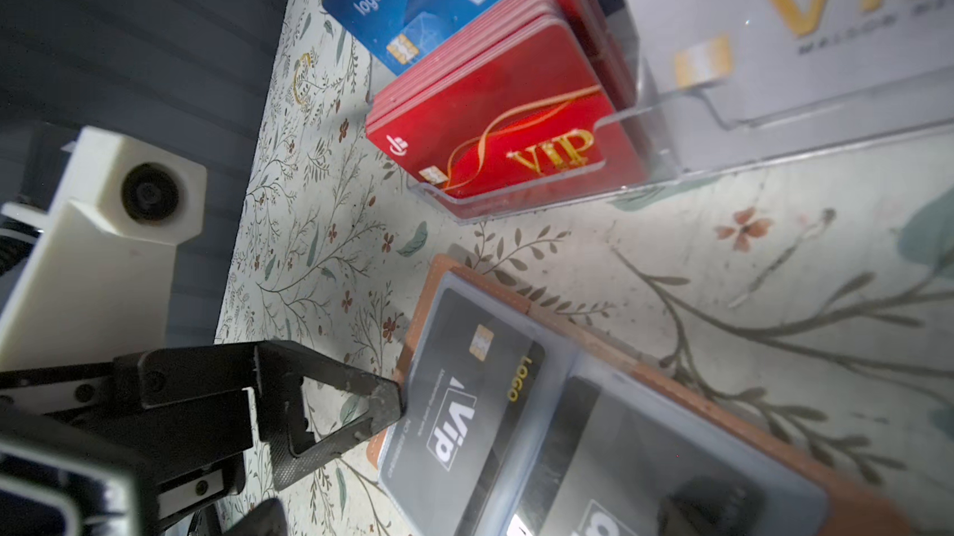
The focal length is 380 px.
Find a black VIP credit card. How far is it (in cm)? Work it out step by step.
Location: (477, 367)
Endpoints: (411, 523), (496, 316)
Apparent span = √((496 − 411)² + (523 − 316)²) = 224 px
Physical span ≈ 8.7 cm
Distance from the camera = focal length × physical span ÷ apparent span = 380 × 8.7 ÷ 224 = 14.8 cm
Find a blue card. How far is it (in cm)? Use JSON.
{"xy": [402, 13], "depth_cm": 12.5}
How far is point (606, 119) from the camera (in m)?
0.10
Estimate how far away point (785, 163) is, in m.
0.09
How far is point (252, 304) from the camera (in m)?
0.42
